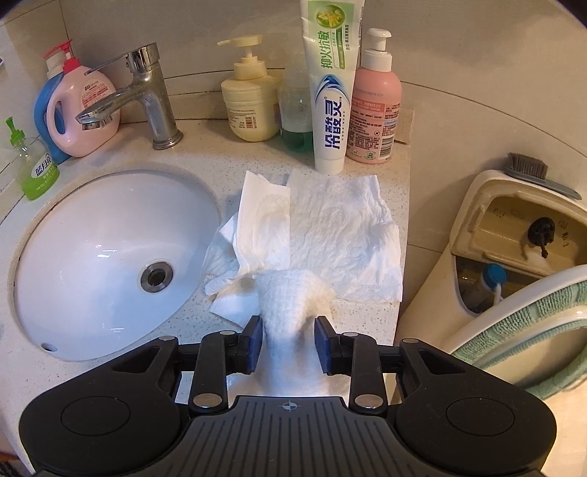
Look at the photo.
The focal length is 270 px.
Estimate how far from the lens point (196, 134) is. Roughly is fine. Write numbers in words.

thirty-eight centimetres

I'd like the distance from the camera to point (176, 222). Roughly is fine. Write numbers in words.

forty centimetres

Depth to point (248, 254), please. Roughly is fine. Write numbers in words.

twenty centimetres

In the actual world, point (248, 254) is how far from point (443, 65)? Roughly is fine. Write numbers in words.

thirty-two centimetres

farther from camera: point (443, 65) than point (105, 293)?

no

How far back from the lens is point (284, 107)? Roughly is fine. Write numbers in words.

twenty-eight centimetres

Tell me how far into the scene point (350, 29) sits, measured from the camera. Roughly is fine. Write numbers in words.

eighteen centimetres

